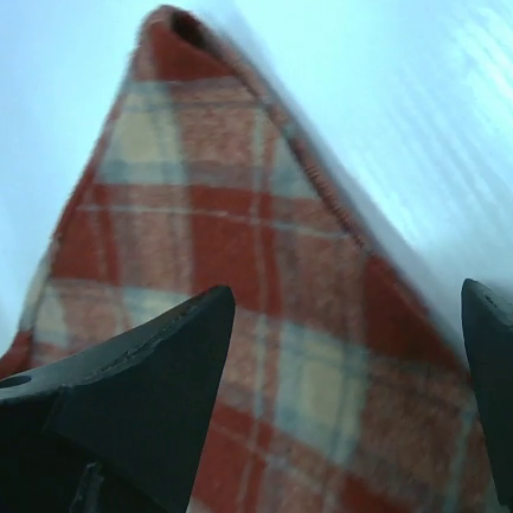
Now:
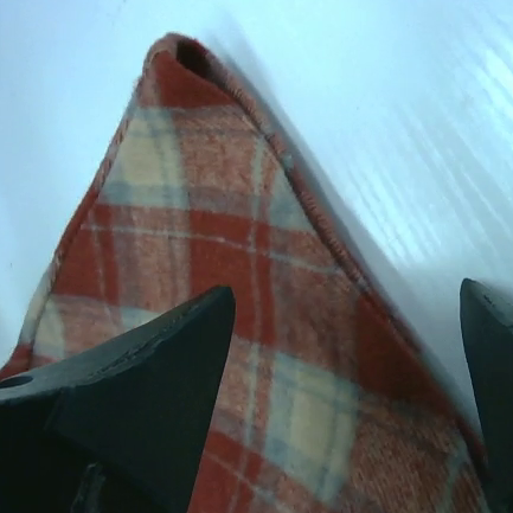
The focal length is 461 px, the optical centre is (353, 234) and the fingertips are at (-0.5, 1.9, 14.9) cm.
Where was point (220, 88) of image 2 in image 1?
[217, 59]
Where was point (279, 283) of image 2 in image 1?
[283, 253]
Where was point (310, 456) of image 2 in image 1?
[322, 421]
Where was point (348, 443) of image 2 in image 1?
[360, 406]
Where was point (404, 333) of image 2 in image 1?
[412, 295]
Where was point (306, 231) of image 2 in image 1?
[310, 199]
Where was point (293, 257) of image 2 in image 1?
[297, 226]
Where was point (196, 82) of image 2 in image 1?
[191, 54]
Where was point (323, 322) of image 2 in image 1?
[330, 288]
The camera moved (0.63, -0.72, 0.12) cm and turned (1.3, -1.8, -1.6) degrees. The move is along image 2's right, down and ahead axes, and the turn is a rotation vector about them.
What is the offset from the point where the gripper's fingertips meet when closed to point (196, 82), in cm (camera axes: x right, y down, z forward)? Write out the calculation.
Match in image 1: (191, 54)
Lens distortion: small
With the camera's turn undone = (191, 54) rotated by (-1.3, 1.8, 1.6) degrees = (213, 64)
Shift in y = 64 - 82 = -18 px
Pixels from centre = 64 - 234 = -170 px
Depth = (focal length * move down - pixels from centre * move ahead) / shift = (461 * (-0.72) - (-170) * 0.12) / (-18) = (-331.92 - (-20.4)) / (-18) = -311.52 / (-18) = 17.3 cm
Right of the camera = (x - centre x) * depth / focal length = (196 - 353) * 17.3 / 461 = -5.9 cm
Down from the camera = (y - centre y) * depth / focal length = (82 - 234) * 17.3 / 461 = -5.7 cm
From the fingertips = (right, down, depth) - fingertips = (-5.9, -5.7, 17.3) - (-0.5, 1.9, 14.9) = (-5.4, -7.6, 2.4) cm
Would the fingertips close on that exact spot? no
